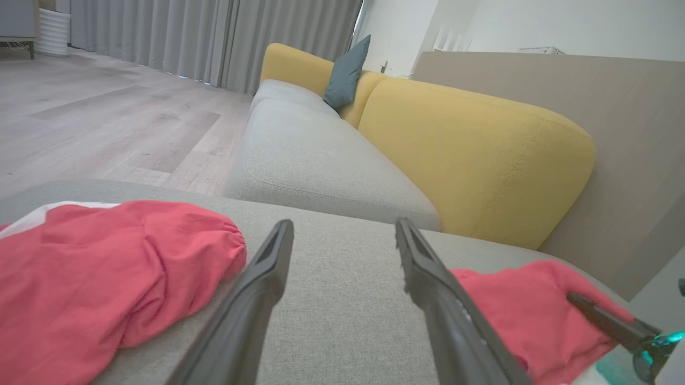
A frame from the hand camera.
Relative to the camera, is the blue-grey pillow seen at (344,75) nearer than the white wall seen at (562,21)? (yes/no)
no
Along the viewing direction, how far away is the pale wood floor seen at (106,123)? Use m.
about 1.311 metres
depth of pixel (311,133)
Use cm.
about 90.2 centimetres
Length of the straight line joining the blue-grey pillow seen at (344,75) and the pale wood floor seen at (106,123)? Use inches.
about 55.3 inches
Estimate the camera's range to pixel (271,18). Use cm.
about 302.1 centimetres
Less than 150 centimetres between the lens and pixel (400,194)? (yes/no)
yes
